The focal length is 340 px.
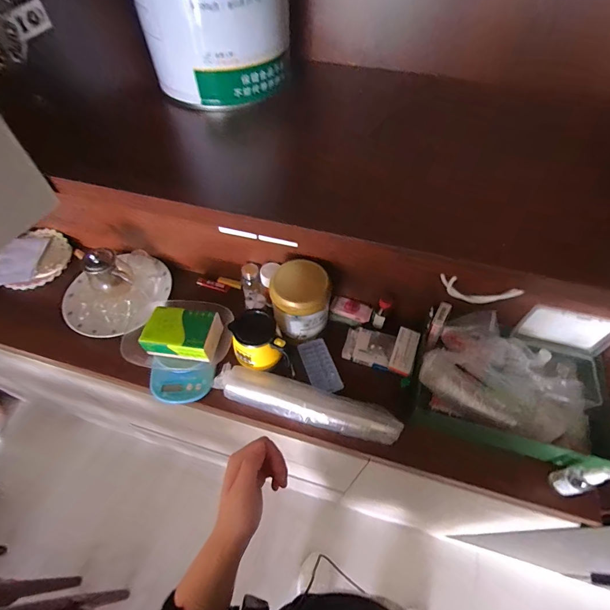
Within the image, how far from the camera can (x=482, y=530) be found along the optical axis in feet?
3.782

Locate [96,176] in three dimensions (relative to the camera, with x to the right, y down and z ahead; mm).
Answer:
(-267, -164, 443)

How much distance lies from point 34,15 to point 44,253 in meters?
0.794

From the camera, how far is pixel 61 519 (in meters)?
1.291

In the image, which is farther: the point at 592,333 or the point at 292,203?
the point at 592,333

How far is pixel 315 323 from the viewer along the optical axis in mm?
731

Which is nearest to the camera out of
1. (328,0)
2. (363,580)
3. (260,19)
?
(260,19)

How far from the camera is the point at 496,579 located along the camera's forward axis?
3.902ft

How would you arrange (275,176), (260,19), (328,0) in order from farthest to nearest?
(275,176), (328,0), (260,19)

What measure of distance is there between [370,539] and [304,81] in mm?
1458

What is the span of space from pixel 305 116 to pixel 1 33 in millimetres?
324

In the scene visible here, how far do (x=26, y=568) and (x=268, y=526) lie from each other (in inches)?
35.42

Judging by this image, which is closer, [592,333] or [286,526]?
[592,333]

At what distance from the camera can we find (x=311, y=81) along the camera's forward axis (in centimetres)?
45.4

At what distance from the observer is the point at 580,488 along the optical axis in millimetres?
564

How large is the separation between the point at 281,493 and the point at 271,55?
4.182 ft

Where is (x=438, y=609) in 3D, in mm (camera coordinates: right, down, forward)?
(499, 1138, 1239)

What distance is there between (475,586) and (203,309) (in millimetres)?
1408

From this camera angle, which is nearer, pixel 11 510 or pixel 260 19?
pixel 260 19

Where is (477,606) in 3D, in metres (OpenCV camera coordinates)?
(0.617, 1.079, 1.184)

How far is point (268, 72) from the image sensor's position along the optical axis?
0.368 metres

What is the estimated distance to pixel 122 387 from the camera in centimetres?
127.9

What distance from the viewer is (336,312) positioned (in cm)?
81.3
